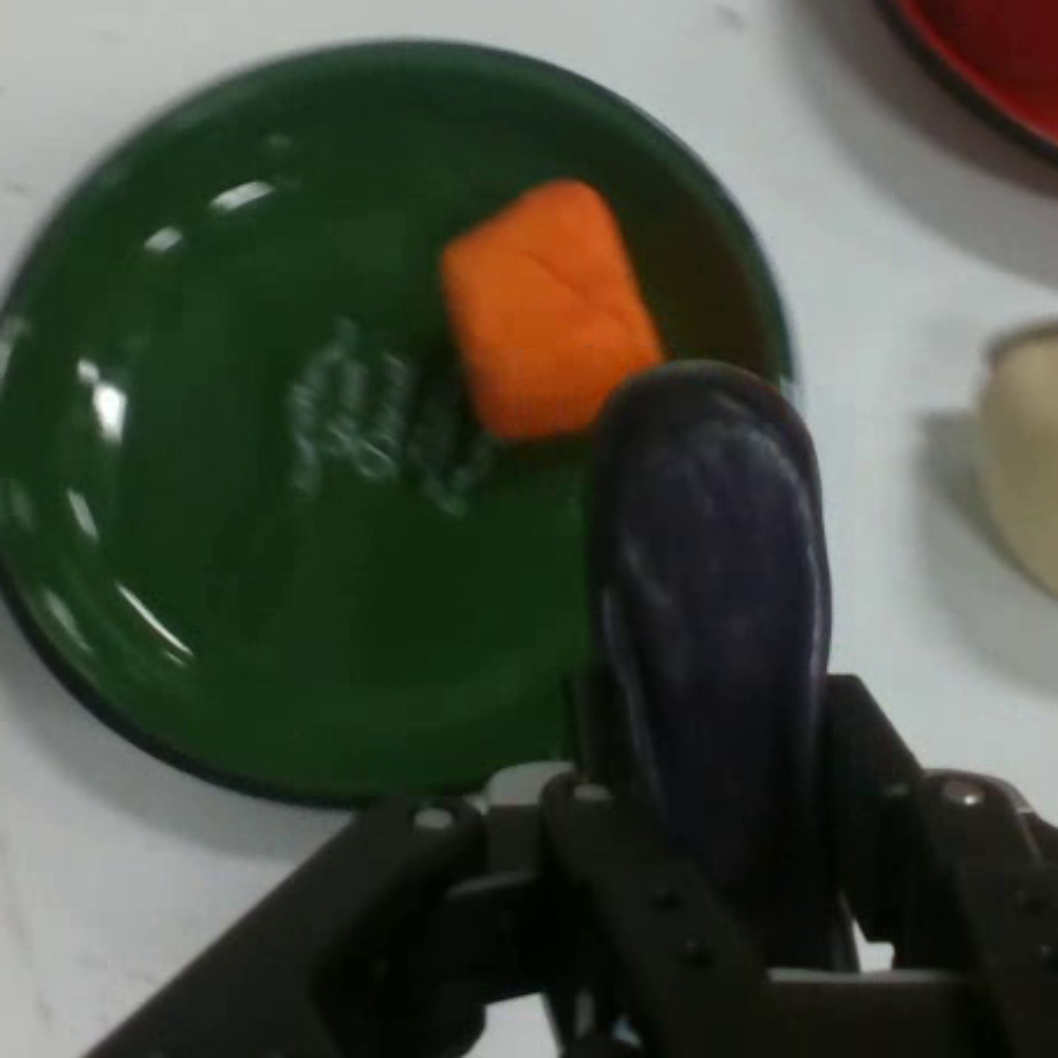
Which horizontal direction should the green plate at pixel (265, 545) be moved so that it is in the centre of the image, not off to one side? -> right
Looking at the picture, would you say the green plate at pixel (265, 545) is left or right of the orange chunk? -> left
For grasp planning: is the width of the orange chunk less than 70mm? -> Yep.
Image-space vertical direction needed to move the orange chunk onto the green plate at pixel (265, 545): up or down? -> down
